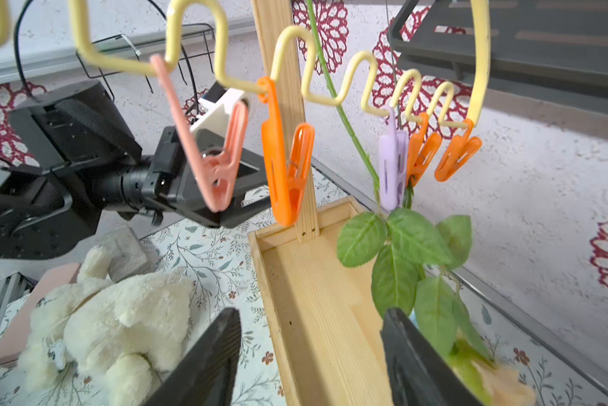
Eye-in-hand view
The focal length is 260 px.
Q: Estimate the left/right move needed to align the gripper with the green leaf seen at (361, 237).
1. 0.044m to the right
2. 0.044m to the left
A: 1. 0.044m to the right
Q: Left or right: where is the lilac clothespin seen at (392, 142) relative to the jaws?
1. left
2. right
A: 2. right
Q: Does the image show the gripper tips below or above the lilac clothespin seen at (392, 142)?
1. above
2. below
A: 2. below
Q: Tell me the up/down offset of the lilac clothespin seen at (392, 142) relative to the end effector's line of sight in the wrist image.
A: 0.018m up
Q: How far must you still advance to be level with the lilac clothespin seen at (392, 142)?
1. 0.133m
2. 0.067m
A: 1. 0.133m
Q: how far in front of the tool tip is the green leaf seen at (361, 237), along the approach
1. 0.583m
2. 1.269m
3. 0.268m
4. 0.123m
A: 4. 0.123m
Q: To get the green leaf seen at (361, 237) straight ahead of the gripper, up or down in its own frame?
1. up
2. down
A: 2. down
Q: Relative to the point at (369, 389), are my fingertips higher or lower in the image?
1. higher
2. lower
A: 1. higher
